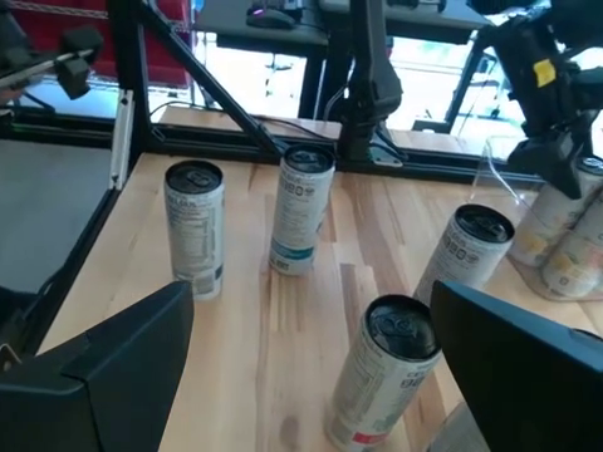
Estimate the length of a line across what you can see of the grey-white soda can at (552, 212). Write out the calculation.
Physical size ≈ 16.0 cm
Edge pixels: (516, 260), (596, 157)
Size in pixels = sqrt((596 - 516)^2 + (260 - 157)^2) = 130 px
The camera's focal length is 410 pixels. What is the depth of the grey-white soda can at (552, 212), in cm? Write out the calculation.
Distance from the camera = focal length * physical size / size in pixels = 410 * 16.0 / 130 = 50.5 cm
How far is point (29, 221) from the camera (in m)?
1.728
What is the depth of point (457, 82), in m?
2.486
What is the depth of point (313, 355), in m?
0.428
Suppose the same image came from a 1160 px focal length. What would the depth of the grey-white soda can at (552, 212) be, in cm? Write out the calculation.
Distance from the camera = focal length * physical size / size in pixels = 1160 * 16.0 / 130 = 142.8 cm
